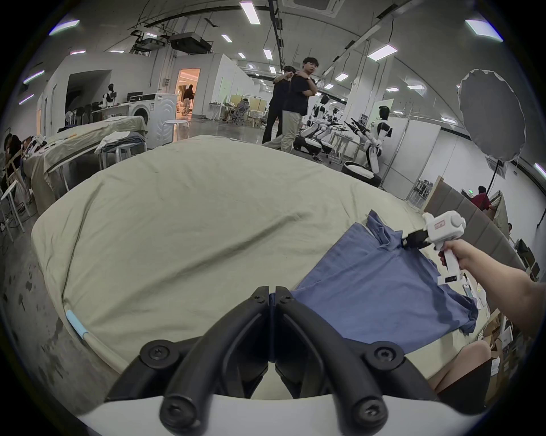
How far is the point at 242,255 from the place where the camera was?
0.853 ft

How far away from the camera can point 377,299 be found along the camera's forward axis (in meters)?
0.237

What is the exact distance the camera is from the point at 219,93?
5560 mm

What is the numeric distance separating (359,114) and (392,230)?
634.1cm

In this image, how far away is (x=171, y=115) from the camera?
1.893 meters

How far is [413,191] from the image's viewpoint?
7.213 feet

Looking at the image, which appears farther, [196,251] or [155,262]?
[196,251]

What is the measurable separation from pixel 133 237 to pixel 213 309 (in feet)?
0.632

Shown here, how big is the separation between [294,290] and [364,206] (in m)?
0.546

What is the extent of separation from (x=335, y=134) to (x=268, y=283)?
4.697 metres

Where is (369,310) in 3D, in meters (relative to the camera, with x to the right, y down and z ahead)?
(0.165, 0.158, 0.215)

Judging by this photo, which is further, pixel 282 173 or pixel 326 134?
pixel 326 134

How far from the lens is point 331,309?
208 mm

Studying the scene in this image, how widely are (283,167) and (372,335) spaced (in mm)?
700

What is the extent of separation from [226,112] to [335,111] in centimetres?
454.1

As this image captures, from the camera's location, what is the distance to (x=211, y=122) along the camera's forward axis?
543.2 centimetres

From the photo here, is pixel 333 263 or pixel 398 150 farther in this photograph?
pixel 398 150

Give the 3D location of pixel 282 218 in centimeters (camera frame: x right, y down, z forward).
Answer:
(2.2, 0.0, 37.3)

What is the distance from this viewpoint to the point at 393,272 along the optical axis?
12.27 inches

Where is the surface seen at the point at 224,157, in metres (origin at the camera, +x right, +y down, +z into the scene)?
(-0.212, -0.268, 0.652)

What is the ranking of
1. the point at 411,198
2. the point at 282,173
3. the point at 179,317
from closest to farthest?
the point at 179,317 → the point at 282,173 → the point at 411,198

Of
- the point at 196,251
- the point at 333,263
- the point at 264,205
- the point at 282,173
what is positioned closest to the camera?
the point at 196,251

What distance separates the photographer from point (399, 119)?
2.537 m
